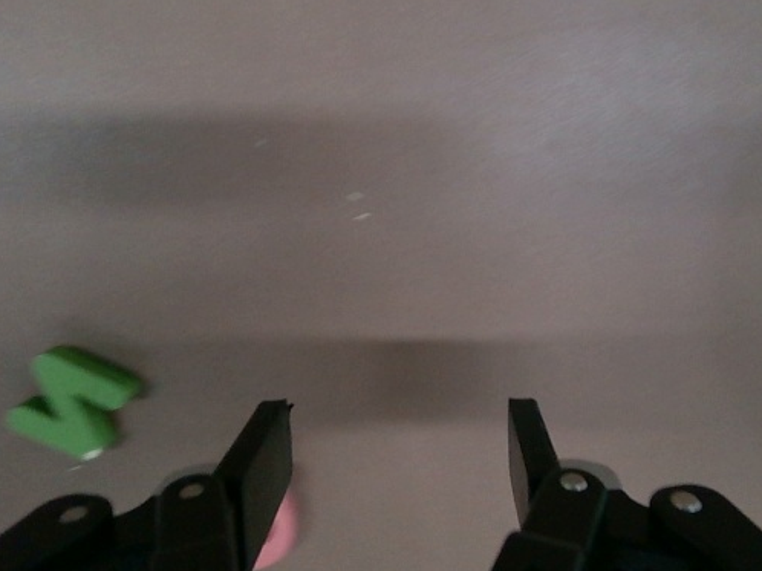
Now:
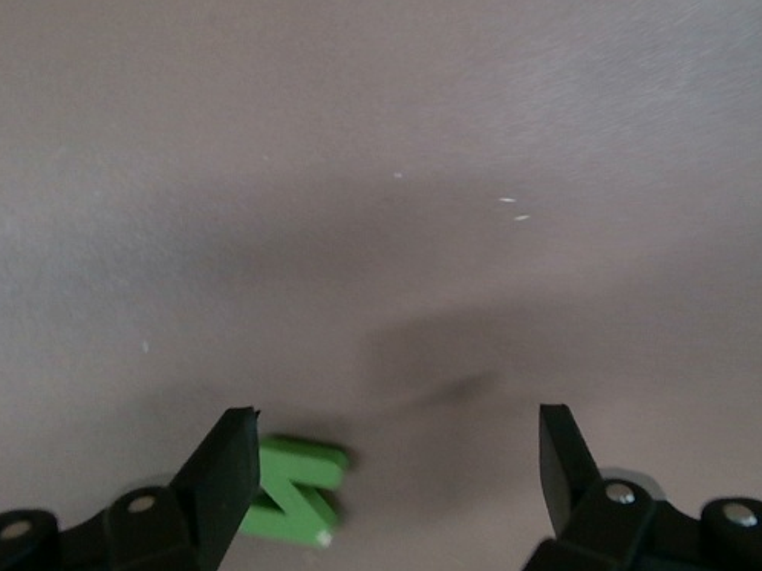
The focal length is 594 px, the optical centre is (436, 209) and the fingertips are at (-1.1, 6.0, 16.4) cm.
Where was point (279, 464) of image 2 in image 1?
[69, 377]
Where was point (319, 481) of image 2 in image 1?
[105, 402]
